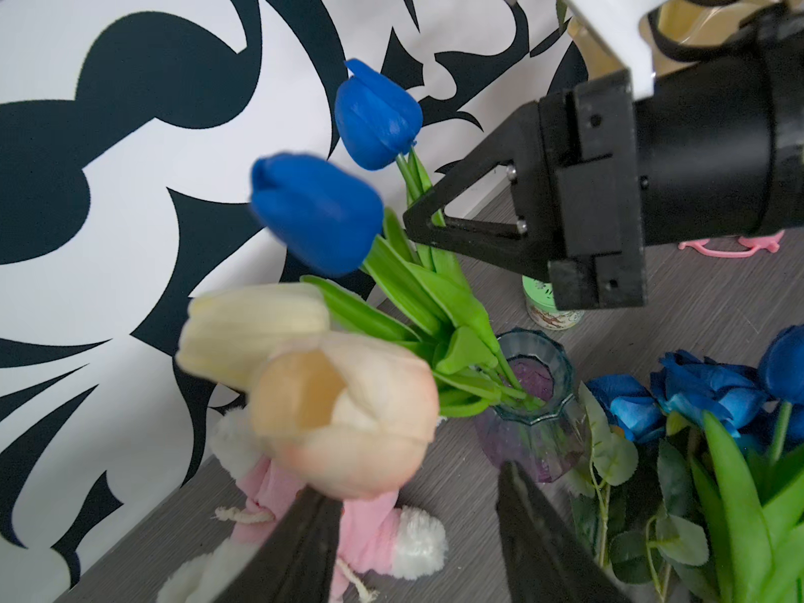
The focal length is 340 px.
I need to know which of the blue tulip seen at 379,118 and the plush toy seen at 392,541 is farther from the camera. Answer in JSON.
Answer:
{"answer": "plush toy"}
Give me the width of the blue tulip seen at 379,118, please. Give it in centimetres. Answer in JSON.
Answer:
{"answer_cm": 3.6}
